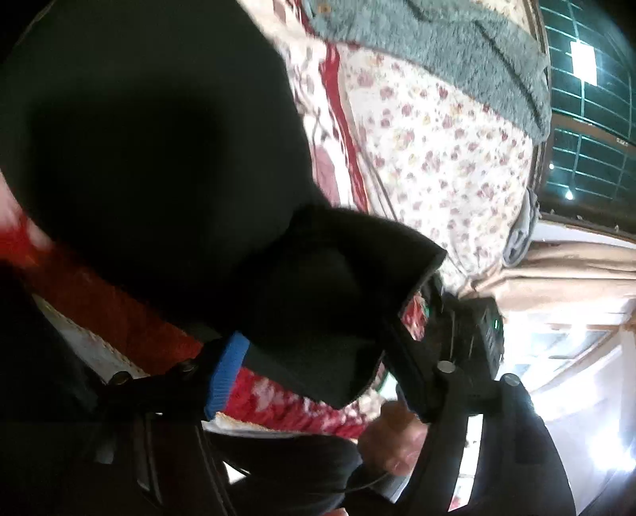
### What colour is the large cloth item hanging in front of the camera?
Black

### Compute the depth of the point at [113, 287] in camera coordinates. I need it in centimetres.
8 centimeters

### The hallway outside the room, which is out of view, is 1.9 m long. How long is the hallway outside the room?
1.9 m

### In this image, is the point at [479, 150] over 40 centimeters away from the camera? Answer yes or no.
yes

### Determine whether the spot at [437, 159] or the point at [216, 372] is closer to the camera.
the point at [216, 372]

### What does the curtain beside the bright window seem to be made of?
It seems to be made of fabric.

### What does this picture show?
A sideways view of a room where black gripper equipment is near a large dark cloth, with patterned bedding, a person's hand and windows also in view.

